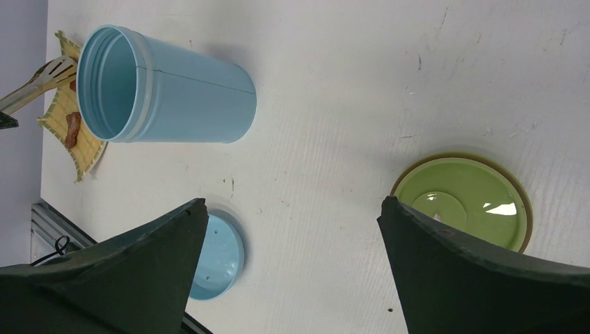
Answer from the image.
Q: Which of the blue lid seen at <220, 266> or the green lid seen at <453, 186> does not have the other one to its left, from the camera's view?
A: the blue lid
Q: Would at least one of these be false in the camera view: 'the light-blue cylinder seen at <163, 94> is right of the gripper', 'the gripper is left of the light-blue cylinder seen at <163, 94>'?
A: yes
Q: To get the blue lid seen at <220, 266> sharp after focusing on the light-blue cylinder seen at <163, 94>, would the focus have to move closer in?
A: no
Q: If this image were rotated a full 360 degrees, on which side of the blue lid seen at <220, 266> would the green lid seen at <453, 186> be, left or right?
A: right
Q: If a background remover erased everything farther away than the nearer of the blue lid seen at <220, 266> and the light-blue cylinder seen at <163, 94>, would the blue lid seen at <220, 266> survive?
A: no
Q: Assuming x increases rightward, does the light-blue cylinder seen at <163, 94> have a larger x-coordinate than the image's centre pixel?
A: no
